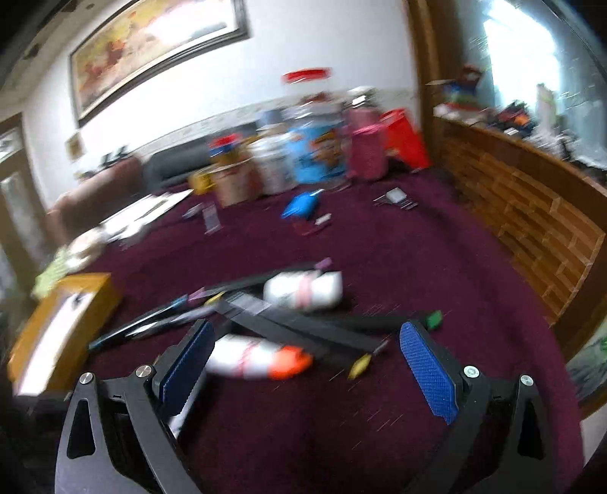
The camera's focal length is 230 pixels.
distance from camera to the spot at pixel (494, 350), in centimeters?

13.7 cm.

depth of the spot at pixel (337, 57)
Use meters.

1.175 m.

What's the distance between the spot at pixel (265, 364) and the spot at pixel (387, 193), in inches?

13.0 in.

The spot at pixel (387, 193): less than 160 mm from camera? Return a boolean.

False

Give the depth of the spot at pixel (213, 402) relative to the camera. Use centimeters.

15.0 cm.

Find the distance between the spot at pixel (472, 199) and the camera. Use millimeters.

844 mm.

